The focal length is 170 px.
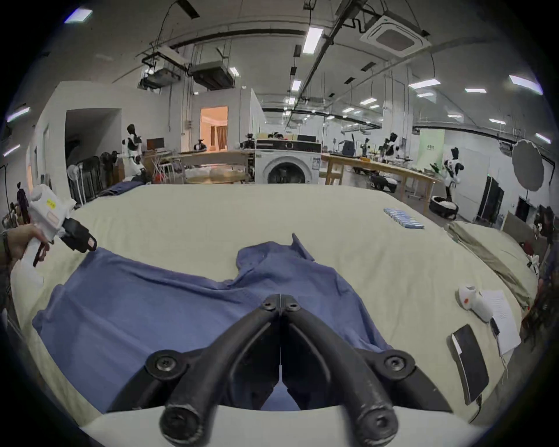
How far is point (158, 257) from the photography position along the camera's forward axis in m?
0.31

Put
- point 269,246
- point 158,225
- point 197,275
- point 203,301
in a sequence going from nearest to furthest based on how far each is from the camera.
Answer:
1. point 203,301
2. point 197,275
3. point 269,246
4. point 158,225

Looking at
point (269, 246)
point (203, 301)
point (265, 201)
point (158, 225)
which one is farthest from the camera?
point (265, 201)

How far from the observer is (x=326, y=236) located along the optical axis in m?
0.43

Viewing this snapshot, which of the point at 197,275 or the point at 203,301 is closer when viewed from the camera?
the point at 203,301

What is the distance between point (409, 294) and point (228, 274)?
1.197ft

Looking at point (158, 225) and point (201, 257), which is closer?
point (201, 257)

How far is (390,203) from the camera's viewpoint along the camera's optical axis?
76.1 cm

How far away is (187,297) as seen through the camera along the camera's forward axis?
0.770 feet

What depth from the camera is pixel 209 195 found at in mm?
702

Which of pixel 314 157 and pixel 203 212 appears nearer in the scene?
pixel 203 212

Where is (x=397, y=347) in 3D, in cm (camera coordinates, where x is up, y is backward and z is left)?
(-18.5, -15.8, -17.6)

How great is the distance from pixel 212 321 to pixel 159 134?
634.2 cm

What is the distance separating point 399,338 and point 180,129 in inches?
254.26

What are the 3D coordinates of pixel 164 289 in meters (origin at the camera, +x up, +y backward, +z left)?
(-0.119, -0.240, 0.211)

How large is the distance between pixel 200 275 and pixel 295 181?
134.6cm

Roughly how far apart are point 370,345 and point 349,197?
0.73 m

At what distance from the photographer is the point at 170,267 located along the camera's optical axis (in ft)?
0.97

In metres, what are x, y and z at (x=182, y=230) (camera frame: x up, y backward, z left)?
(-0.019, -0.424, 0.279)

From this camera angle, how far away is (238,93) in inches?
179.96

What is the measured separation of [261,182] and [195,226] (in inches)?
42.86

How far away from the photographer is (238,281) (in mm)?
267

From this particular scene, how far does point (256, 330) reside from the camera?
0.08 meters
